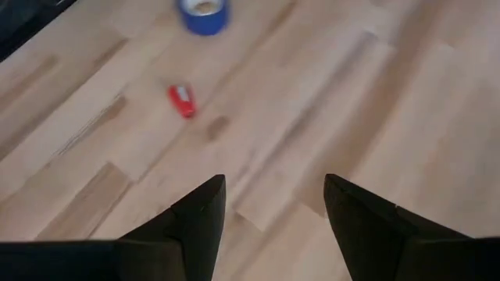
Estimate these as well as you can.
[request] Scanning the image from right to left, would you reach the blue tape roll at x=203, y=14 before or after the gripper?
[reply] after
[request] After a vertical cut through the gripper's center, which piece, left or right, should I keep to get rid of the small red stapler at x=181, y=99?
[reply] right
